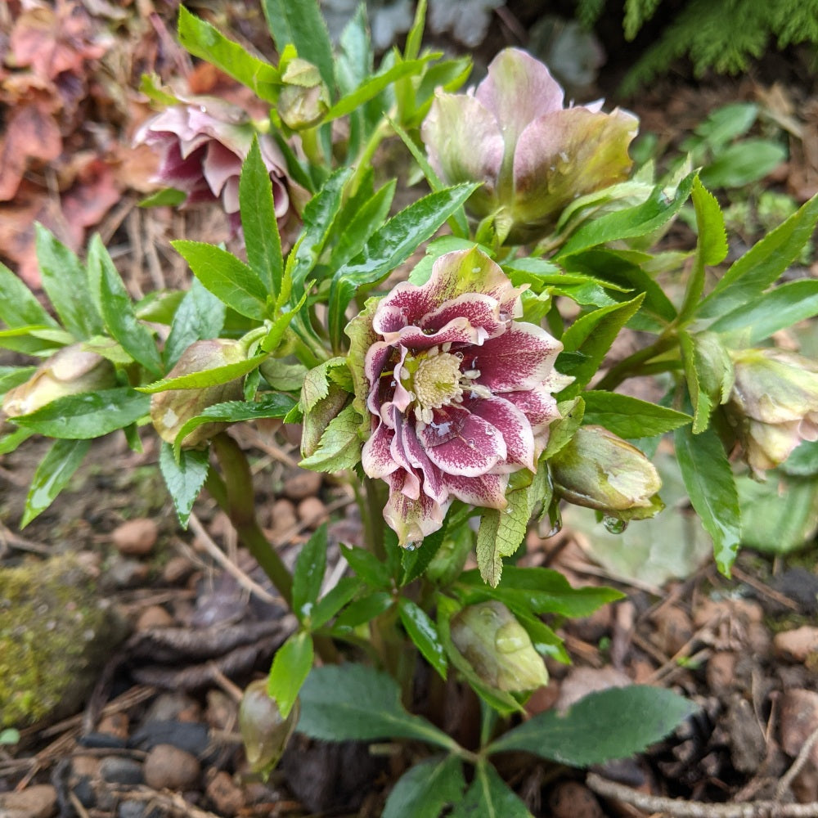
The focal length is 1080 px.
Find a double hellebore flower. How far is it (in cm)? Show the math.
Location: (453, 392)
Endpoints: (421, 539), (473, 249)
Apparent size = sqrt((473 - 421)^2 + (539 - 249)^2) = 295 px
Actual size ≈ 6.2 cm
Depth = focal length * actual size / apparent size = 1080 * 6.2 / 295 = 22.7 cm
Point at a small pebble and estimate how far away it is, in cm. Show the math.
Location: (170, 768)
Endpoints: (145, 765), (199, 772)
Apparent size = sqrt((199 - 145)^2 + (772 - 765)^2) = 54 px
Actual size ≈ 1.7 cm
Depth = focal length * actual size / apparent size = 1080 * 1.7 / 54 = 34.0 cm
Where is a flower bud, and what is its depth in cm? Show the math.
Location: (606, 475)
Endpoints: (559, 451), (661, 505)
Apparent size = sqrt((661 - 559)^2 + (505 - 451)^2) = 115 px
Actual size ≈ 2.5 cm
Depth = focal length * actual size / apparent size = 1080 * 2.5 / 115 = 23.5 cm
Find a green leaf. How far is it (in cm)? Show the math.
Location: (600, 725)
Endpoints: (486, 752), (695, 706)
Apparent size = sqrt((695 - 486)^2 + (752 - 706)^2) = 214 px
Actual size ≈ 6.3 cm
Depth = focal length * actual size / apparent size = 1080 * 6.3 / 214 = 31.8 cm
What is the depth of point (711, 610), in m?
0.384
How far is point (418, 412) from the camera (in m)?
0.231
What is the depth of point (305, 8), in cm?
28.8
